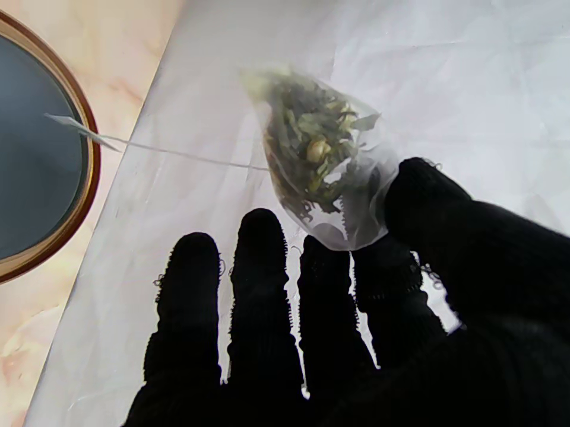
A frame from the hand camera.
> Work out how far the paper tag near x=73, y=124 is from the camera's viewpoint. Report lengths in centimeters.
The camera is separated from the paper tag near x=73, y=124 by 15.1 centimeters.
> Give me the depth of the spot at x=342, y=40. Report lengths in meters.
From the viewpoint of this photo, the spot at x=342, y=40 is 0.411 meters away.
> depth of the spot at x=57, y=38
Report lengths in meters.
Measured from the camera, the spot at x=57, y=38 is 0.341 meters away.
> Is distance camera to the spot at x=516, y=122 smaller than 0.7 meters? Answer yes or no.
yes
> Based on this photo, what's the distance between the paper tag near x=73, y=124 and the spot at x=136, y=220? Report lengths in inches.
Between the paper tag near x=73, y=124 and the spot at x=136, y=220, the distance is 9.2 inches.
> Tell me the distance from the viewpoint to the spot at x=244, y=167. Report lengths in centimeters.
The camera is separated from the spot at x=244, y=167 by 35.1 centimeters.
